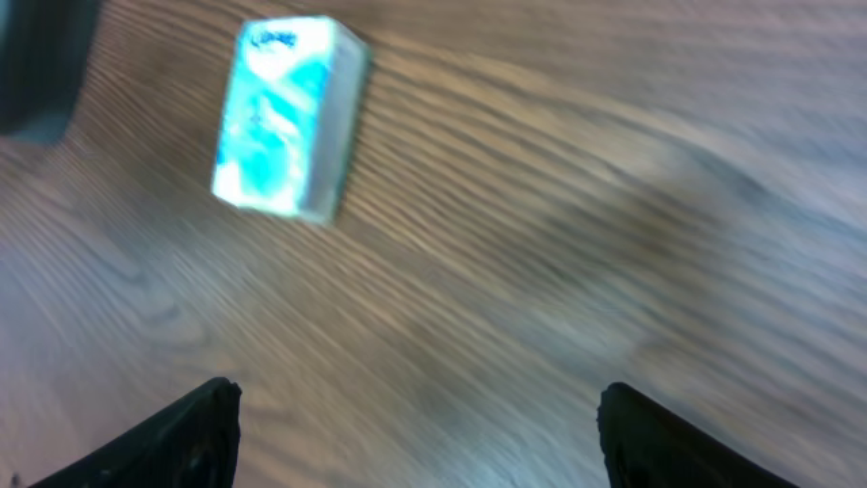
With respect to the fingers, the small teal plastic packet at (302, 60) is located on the left.
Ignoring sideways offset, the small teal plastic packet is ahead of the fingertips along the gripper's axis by one hundred one millimetres.
